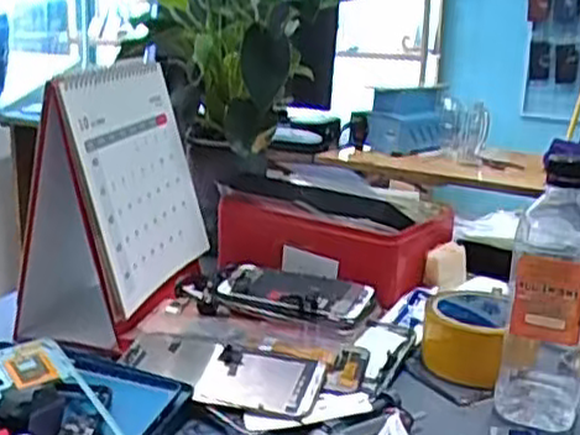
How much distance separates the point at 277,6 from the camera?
35.81 inches

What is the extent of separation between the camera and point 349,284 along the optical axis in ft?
2.42

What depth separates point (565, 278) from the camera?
53.1 centimetres

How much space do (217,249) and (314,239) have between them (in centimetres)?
14.2

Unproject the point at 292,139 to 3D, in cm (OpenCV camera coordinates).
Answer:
(0.5, -17.3, 172.4)

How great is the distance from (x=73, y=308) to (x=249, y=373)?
219 millimetres

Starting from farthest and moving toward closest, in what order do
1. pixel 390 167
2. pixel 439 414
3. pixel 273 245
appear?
pixel 390 167, pixel 273 245, pixel 439 414

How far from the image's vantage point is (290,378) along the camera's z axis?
0.60 metres

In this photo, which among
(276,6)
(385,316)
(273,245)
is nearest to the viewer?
(385,316)

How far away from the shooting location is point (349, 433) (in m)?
0.52

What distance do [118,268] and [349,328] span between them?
20.2cm

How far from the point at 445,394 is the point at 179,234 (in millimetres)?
319

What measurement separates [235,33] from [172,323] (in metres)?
0.34

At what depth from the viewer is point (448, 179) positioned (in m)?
1.51

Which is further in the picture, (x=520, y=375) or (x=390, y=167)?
(x=390, y=167)

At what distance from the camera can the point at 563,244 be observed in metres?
0.79

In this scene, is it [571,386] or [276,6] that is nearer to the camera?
[571,386]

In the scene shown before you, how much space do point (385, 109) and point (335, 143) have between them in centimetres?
14.8

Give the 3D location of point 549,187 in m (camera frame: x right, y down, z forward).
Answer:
(0.177, -0.021, 0.539)

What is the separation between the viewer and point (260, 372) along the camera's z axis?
0.61 meters

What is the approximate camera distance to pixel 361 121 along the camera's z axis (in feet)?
5.99

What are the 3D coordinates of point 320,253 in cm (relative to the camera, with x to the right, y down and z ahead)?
(3.1, 3.6, 78.2)

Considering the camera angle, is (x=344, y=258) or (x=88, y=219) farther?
(x=344, y=258)
